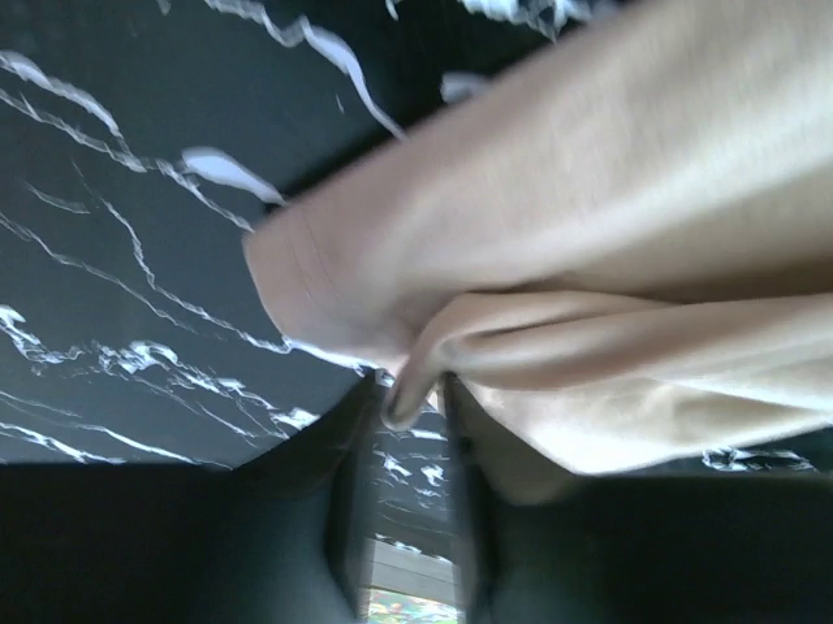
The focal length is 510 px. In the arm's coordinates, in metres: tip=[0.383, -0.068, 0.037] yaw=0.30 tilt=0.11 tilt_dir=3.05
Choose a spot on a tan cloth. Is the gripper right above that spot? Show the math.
Tan cloth: at (596, 241)
Where the gripper would land: (411, 382)
Offset right in the image: about 0.039 m
Offset up in the image: about 0.055 m
Image right, in the arm's axes = (cos(yaw), sin(yaw)) = (cos(0.30), sin(0.30)) = (0.955, 0.296)
Image up, in the arm's axes = (-sin(yaw), cos(yaw)) = (-0.296, 0.955)
Move = offset right * image right + offset up * image up = 0.039 * (0.955, 0.296) + 0.055 * (-0.296, 0.955) = (0.021, 0.064) m
Target = tip + move = (0.383, -0.068) + (0.021, 0.064) = (0.404, -0.004) m
Length of the move = sqrt(0.021^2 + 0.064^2) = 0.067 m
Lined up (within 0.02 m)? 0.067 >= 0.02, so no
